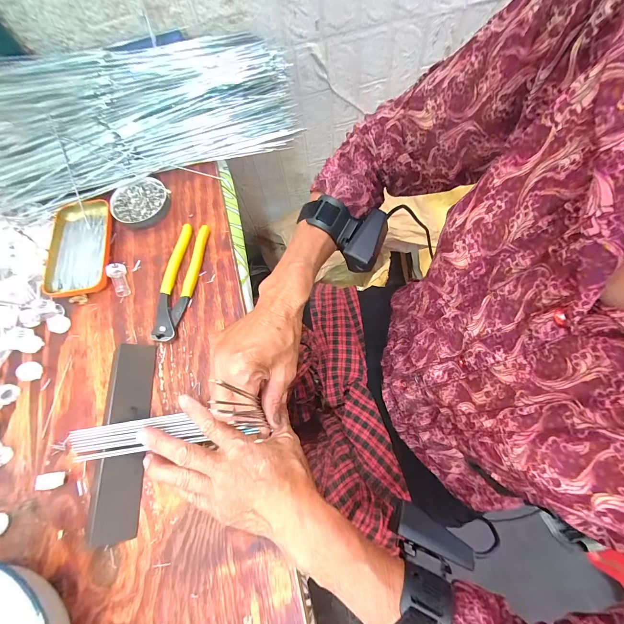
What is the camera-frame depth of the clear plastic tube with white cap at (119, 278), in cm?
38.4
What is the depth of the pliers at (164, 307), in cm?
38.4
